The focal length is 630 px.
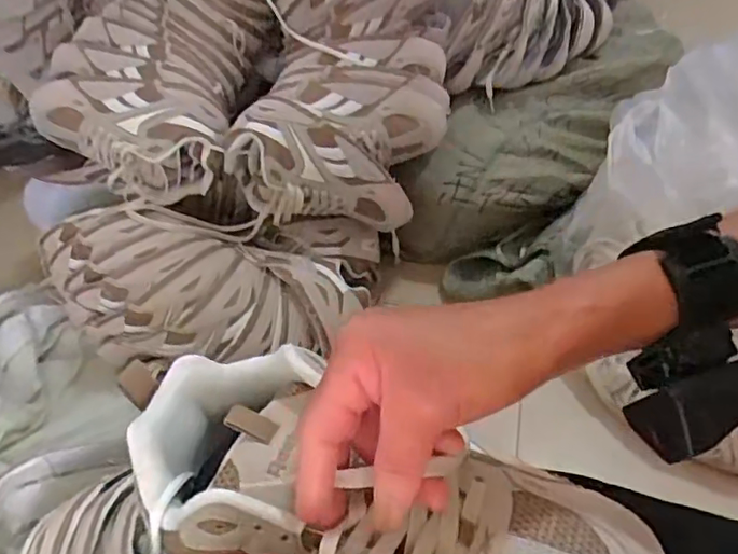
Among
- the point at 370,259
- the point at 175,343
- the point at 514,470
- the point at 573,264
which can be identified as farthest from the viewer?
the point at 370,259

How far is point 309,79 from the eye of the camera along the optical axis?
75.9 centimetres

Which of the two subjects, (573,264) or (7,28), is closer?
(573,264)

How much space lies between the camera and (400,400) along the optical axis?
0.23m

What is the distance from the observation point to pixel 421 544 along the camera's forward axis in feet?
0.88

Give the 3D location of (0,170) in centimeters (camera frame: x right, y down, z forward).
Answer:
(-66.1, -19.0, 113.4)

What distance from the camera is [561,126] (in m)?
0.90

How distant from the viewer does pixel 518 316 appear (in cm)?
24.3

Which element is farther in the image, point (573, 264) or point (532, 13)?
point (532, 13)

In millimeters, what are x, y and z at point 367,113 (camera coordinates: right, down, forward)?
(-1, -199, 771)

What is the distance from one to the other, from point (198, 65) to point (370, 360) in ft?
2.19

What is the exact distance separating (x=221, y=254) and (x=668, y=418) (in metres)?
0.59

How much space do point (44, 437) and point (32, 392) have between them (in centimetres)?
8.2

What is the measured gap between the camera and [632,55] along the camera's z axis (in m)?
0.97

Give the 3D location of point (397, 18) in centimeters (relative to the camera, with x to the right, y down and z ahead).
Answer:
(3.6, -33.0, 80.9)

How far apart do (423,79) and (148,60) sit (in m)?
0.34

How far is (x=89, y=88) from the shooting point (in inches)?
30.18

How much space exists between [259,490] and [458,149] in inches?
26.64

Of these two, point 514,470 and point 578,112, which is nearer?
point 514,470

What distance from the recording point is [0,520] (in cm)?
64.2

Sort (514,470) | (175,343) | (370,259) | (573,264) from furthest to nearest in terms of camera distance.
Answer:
(370,259) → (573,264) → (175,343) → (514,470)

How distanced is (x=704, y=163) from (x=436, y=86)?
332 mm

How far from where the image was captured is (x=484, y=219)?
88.3cm
